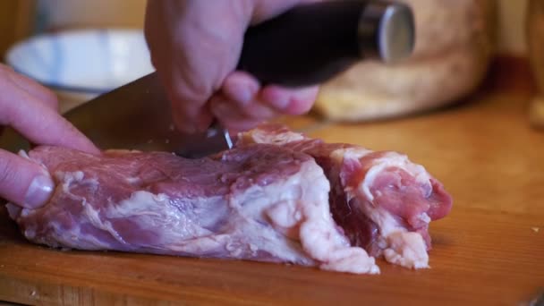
Guess how far the white bowl is from the lens.
Options: 1122 mm | 2185 mm | 576 mm | 296 mm
1122 mm

Can you tell how far the raw meat at pixel (x=244, y=203) is from the camera?
Options: 1162 mm | 664 mm
664 mm

How far off is the surface at (x=256, y=204) from whoever took this picture?
Options: 663 mm | 320 mm | 155 mm | 1372 mm
663 mm

How far away does the surface at (x=129, y=107) sit from the point where this was shot?
Options: 6346 mm | 758 mm | 1539 mm | 3125 mm
758 mm

How far is the surface at (x=488, y=184) from where the picture was taken?
Options: 2948 mm | 930 mm | 523 mm | 1656 mm
930 mm

Give me the range from the camera to the surface at (x=539, y=168).
Options: 975 mm | 1687 mm
975 mm

